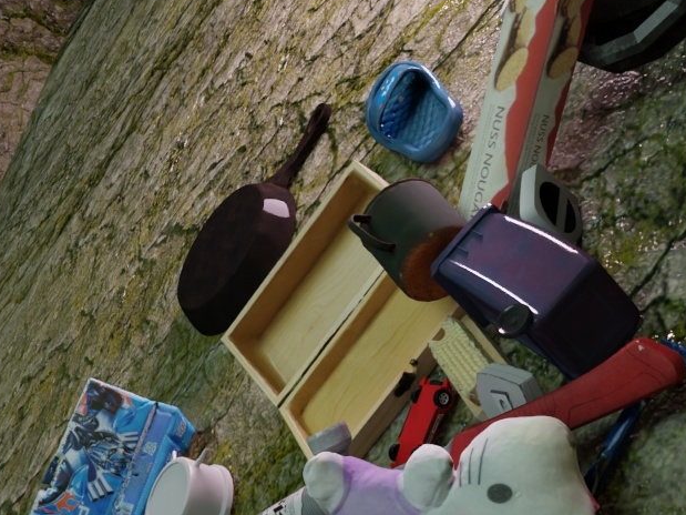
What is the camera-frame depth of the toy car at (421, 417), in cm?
88.8
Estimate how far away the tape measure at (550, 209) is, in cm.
86.2
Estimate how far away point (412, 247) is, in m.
0.86
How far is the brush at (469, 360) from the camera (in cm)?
86.7
